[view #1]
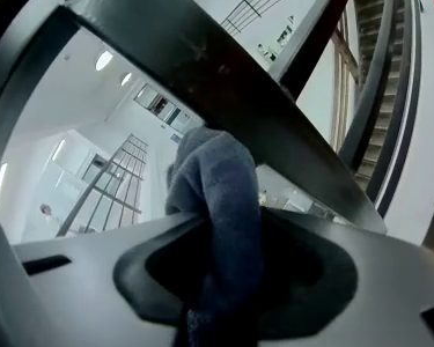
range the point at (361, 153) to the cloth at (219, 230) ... 30 cm
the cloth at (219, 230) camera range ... 12 cm
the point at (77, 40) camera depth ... 265 cm
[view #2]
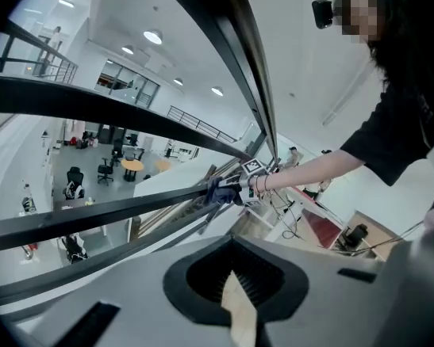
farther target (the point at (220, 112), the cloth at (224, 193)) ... the point at (220, 112)
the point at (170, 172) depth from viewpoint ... 260 cm
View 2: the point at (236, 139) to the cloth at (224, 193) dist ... 588 cm
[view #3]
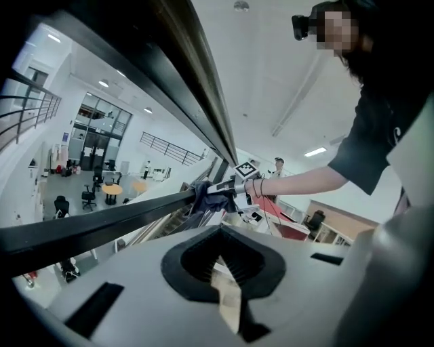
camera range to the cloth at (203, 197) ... 35 cm
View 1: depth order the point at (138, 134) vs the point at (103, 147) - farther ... the point at (138, 134)
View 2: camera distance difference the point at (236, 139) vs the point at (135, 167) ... 102 cm
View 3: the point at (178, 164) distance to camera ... 601 cm
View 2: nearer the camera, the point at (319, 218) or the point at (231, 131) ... the point at (319, 218)
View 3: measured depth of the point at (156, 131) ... 634 cm
